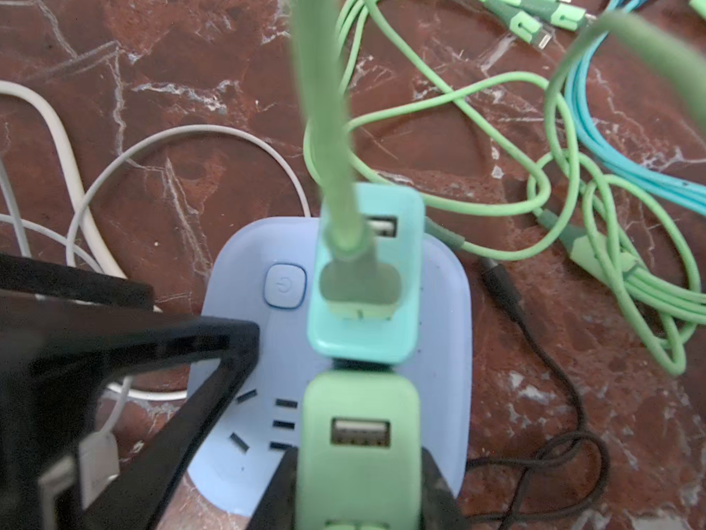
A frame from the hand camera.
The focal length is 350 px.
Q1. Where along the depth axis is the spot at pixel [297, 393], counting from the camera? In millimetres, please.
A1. 123mm

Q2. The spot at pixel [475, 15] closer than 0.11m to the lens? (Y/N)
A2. N

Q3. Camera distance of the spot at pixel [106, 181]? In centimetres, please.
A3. 18.1cm

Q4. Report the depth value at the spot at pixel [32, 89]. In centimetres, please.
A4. 19.6cm

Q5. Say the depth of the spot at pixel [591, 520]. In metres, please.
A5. 0.139m

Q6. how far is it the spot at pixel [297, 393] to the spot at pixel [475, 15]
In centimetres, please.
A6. 20.2cm

